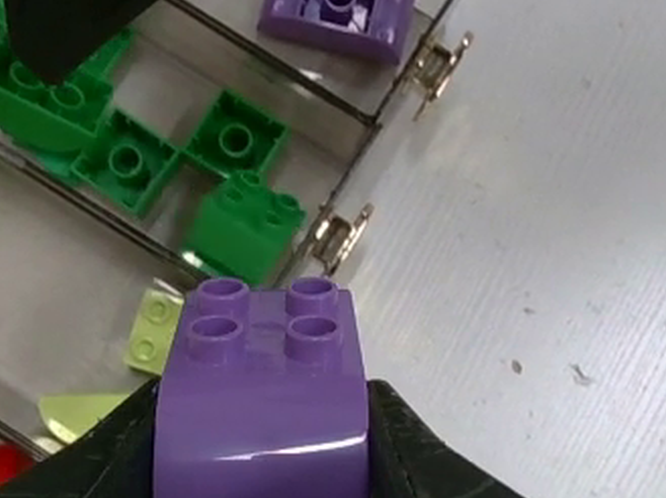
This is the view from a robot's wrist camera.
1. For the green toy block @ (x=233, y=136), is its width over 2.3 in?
No.
